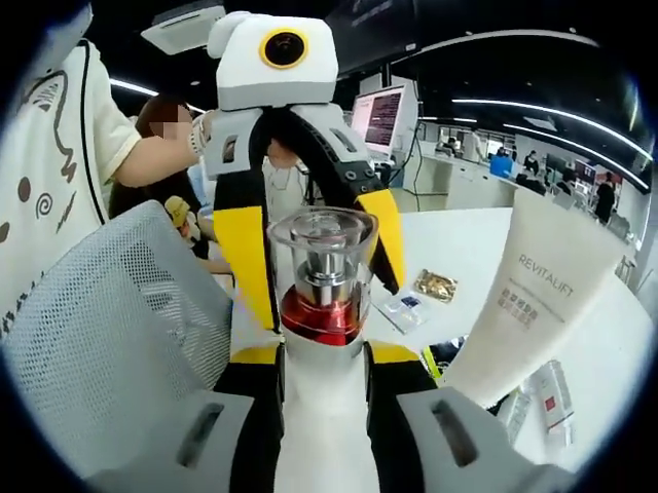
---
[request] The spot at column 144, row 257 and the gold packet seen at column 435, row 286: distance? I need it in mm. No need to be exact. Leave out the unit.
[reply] 378
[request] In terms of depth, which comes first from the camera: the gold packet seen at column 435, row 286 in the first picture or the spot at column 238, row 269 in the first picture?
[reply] spot at column 238, row 269 in the first picture
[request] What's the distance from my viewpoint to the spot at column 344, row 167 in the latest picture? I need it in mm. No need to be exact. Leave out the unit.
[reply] 107
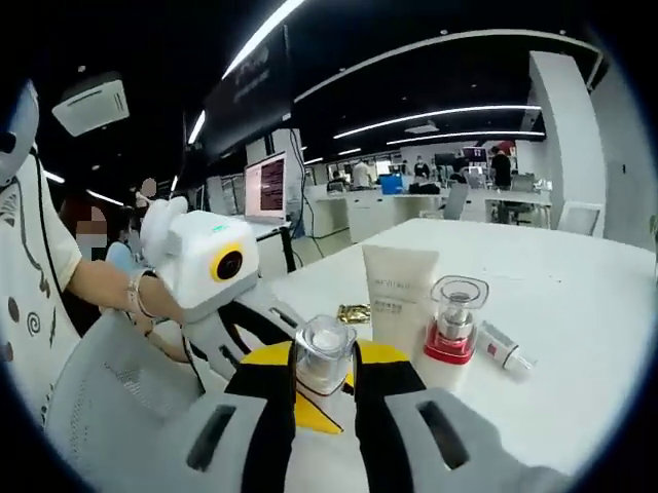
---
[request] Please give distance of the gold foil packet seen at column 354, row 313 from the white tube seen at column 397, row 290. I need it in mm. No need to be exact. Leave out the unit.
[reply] 259
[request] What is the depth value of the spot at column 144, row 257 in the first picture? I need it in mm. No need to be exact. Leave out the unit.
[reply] 167
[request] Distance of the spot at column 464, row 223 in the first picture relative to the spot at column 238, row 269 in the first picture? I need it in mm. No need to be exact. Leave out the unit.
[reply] 620
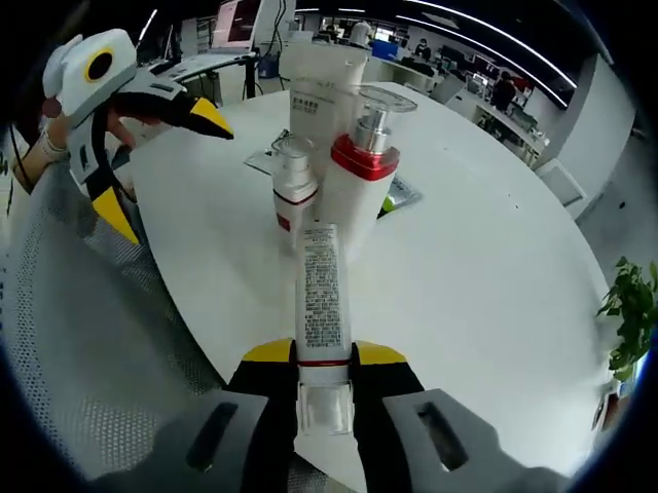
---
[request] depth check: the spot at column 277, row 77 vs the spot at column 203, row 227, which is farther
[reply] spot at column 277, row 77
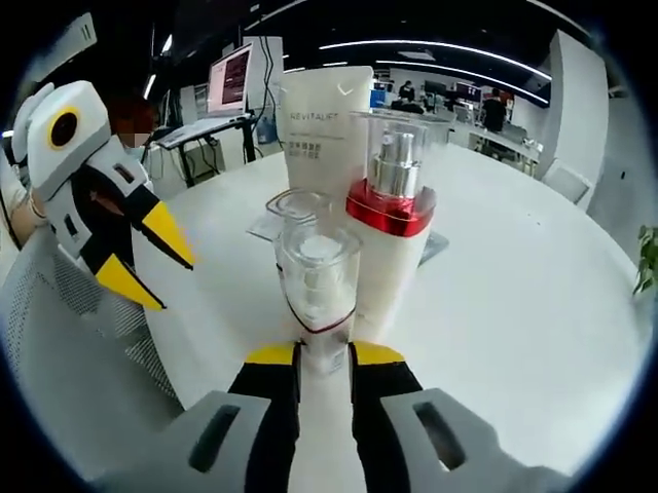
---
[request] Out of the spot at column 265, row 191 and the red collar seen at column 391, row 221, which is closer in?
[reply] red collar seen at column 391, row 221
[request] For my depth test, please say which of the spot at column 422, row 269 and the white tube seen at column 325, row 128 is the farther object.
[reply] spot at column 422, row 269
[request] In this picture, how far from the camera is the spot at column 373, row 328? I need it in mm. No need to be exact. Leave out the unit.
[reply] 137
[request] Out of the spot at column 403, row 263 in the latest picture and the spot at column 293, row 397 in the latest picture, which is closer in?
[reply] spot at column 293, row 397 in the latest picture
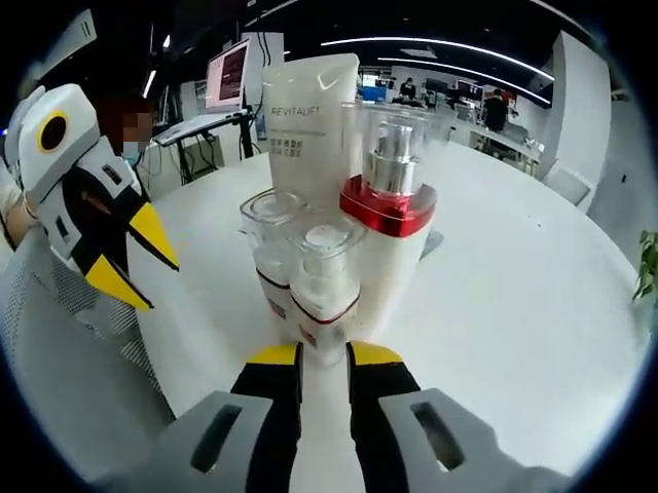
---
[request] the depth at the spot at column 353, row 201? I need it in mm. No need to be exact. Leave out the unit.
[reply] 85
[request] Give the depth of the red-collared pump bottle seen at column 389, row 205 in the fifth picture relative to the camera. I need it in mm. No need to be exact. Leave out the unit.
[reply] 79
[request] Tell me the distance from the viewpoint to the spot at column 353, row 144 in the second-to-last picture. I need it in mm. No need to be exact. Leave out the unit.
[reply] 96
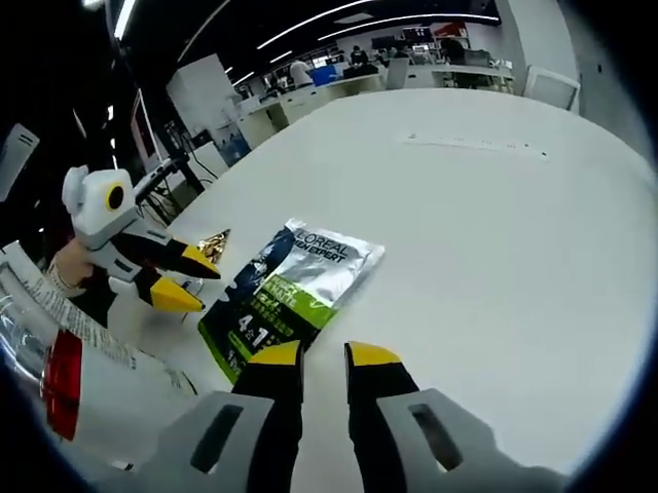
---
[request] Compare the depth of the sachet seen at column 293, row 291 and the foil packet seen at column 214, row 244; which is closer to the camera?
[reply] sachet
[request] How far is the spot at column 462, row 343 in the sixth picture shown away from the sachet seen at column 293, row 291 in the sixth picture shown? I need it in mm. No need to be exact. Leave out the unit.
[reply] 129
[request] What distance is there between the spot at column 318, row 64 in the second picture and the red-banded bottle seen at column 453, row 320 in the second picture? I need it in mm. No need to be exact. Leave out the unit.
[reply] 3263
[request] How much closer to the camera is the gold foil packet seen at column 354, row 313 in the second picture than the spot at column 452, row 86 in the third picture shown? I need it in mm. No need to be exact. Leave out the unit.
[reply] 905
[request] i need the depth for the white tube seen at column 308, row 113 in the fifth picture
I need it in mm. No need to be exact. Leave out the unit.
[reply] 86
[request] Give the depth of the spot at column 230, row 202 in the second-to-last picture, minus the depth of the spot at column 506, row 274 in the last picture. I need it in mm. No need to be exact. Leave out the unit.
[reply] 231
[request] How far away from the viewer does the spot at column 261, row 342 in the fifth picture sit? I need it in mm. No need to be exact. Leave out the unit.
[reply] 166
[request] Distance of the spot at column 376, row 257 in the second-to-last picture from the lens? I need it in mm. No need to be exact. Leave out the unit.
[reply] 89
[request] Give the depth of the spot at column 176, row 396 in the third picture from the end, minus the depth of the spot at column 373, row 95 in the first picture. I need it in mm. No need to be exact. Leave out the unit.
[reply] -470
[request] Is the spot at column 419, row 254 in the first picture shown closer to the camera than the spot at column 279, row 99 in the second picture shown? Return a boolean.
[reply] true
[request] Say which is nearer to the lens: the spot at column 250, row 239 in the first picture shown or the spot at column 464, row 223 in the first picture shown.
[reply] spot at column 250, row 239 in the first picture shown
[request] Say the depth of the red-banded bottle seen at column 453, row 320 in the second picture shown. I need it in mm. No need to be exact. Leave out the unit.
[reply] 117
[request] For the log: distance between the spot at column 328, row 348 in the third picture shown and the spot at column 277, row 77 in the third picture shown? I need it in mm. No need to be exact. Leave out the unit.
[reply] 4169
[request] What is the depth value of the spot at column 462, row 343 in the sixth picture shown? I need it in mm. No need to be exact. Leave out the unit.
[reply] 102
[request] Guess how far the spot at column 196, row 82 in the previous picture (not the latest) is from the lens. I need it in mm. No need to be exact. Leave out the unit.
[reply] 3496
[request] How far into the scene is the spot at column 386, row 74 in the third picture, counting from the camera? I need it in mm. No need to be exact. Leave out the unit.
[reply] 1891
